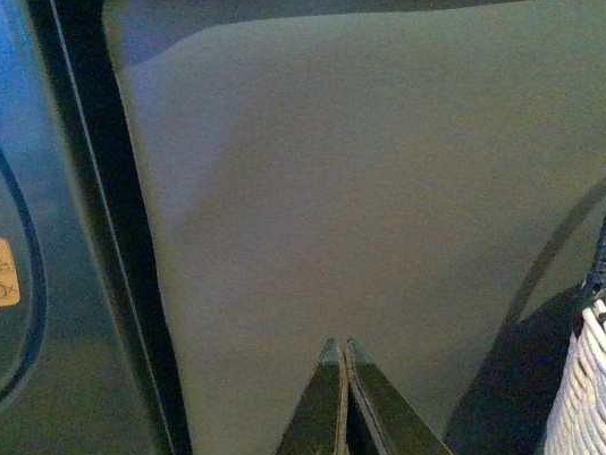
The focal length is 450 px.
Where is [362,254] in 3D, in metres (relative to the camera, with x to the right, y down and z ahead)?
(0.047, 0.022, 0.358)

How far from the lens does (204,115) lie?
30.4 centimetres

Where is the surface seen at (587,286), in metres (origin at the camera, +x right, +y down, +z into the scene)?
(0.168, 0.035, 0.267)

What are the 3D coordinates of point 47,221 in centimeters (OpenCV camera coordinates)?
(-18.4, -0.4, 32.0)

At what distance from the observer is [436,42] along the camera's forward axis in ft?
0.94

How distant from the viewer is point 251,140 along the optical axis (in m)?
0.31

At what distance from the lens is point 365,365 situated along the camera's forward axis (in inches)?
3.47

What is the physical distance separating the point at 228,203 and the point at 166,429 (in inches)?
10.83

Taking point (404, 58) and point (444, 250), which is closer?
point (404, 58)

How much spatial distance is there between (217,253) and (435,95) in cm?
19.6

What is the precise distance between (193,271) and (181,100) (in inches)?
5.41

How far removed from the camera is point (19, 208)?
31.7 cm

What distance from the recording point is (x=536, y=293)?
1.247 ft

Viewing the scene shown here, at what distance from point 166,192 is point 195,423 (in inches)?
10.43

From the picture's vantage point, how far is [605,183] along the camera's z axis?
1.088 feet

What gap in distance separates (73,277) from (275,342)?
177mm

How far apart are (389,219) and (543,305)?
0.16 m

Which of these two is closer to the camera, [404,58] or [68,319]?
[404,58]

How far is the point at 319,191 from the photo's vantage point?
1.084 ft

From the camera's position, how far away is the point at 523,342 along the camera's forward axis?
0.41m

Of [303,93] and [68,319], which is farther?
[68,319]
